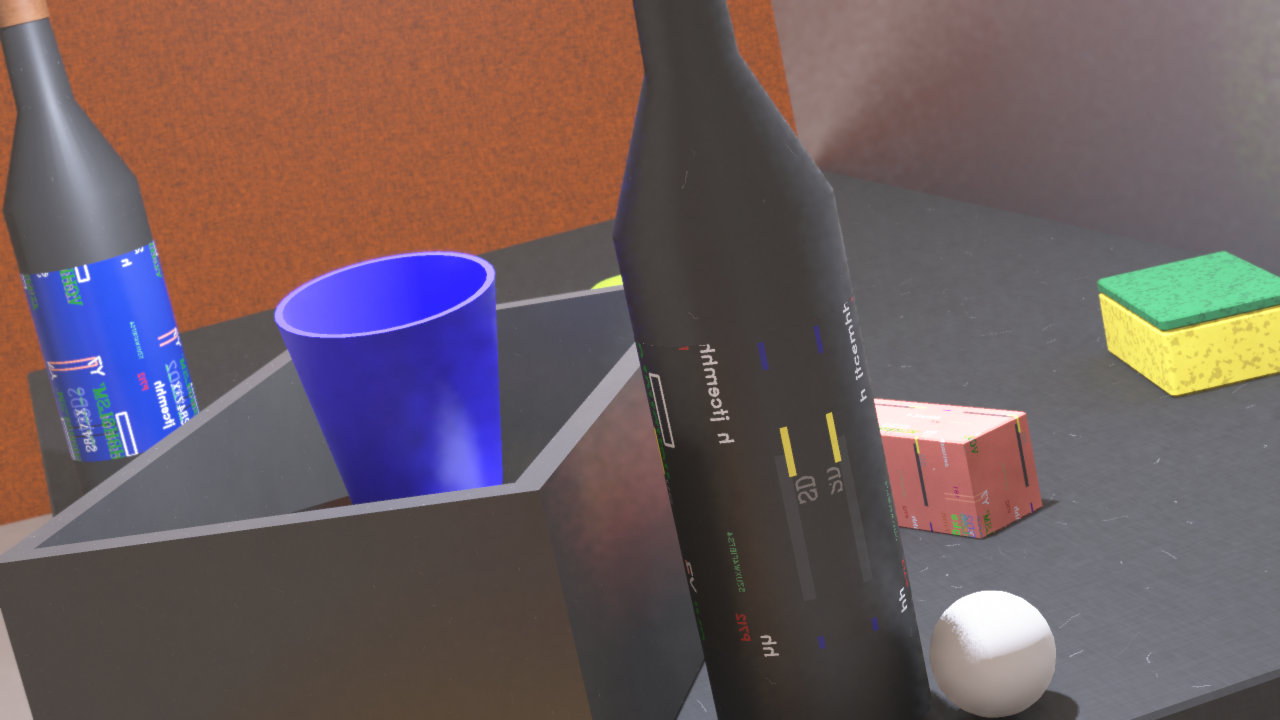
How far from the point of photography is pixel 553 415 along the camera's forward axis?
100.7 centimetres

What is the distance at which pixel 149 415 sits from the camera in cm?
124.2

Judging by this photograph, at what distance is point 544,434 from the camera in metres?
1.011

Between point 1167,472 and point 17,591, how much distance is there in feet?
1.609

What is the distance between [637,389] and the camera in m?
0.828

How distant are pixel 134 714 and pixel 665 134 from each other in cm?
26.9

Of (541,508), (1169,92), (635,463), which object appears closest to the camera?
(541,508)

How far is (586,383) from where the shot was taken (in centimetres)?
99.9

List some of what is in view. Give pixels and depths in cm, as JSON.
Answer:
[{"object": "ball", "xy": [992, 654], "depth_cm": 73.5}, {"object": "sponge", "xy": [1195, 322], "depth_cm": 105.9}]

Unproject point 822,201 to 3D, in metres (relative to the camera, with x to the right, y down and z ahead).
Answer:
(0.060, -0.052, 0.727)

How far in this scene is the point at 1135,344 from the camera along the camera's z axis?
1112 millimetres

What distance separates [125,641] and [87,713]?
1.28 inches

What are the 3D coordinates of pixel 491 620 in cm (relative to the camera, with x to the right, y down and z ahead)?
(-4.8, 8.4, 71.8)

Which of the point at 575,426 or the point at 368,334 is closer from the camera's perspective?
the point at 575,426

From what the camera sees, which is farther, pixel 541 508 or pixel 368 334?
pixel 368 334

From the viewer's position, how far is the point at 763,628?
29.32 inches

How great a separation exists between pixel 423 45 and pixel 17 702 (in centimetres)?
143.6

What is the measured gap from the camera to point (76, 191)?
47.71 inches
